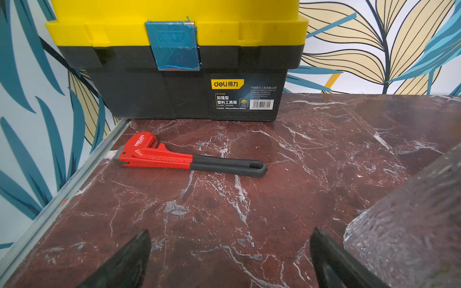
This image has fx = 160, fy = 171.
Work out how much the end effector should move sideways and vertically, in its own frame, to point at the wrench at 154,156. 4.4 inches to the left, 1.5 inches down
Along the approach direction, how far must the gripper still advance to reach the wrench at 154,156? Around 5.7 inches
